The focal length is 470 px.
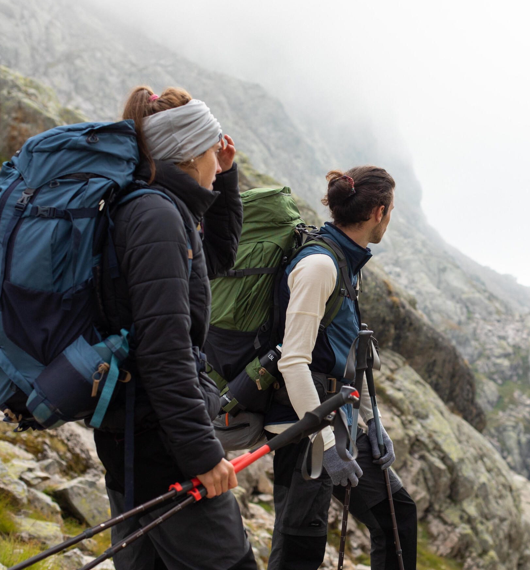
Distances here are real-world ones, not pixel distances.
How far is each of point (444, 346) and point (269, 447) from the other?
18981 millimetres

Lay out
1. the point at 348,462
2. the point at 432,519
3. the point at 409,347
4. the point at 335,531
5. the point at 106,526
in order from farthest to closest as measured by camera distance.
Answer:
the point at 409,347, the point at 432,519, the point at 335,531, the point at 348,462, the point at 106,526

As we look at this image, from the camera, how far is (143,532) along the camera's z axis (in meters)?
2.16

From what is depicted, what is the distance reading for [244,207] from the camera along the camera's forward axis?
4250 millimetres

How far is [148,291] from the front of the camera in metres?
2.16

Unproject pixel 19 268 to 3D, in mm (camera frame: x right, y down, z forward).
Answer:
(-1104, -75, 2089)

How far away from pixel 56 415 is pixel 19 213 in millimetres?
938

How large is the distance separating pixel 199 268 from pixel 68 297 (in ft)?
2.22

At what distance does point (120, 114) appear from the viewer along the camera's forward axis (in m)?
2.83

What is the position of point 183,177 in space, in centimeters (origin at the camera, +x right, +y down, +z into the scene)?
(-45, -59, 253)

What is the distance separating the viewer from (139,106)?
2677 mm

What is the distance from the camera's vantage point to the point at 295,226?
4.18 meters

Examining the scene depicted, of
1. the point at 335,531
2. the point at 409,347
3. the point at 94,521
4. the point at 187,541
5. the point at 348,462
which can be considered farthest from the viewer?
the point at 409,347

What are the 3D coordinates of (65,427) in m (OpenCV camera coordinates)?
(-3.67, 2.62, 8.56)

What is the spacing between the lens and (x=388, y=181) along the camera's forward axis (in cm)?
418

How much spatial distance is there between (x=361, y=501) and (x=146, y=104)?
3.46 meters

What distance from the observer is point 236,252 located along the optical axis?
3.57 meters

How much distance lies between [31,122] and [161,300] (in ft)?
76.1

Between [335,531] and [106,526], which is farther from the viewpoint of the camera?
[335,531]

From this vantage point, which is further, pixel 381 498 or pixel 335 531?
pixel 335 531

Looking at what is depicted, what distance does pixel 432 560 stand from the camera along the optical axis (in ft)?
39.4

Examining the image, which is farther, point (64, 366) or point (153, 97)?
point (153, 97)

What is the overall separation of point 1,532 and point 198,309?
4.22 metres
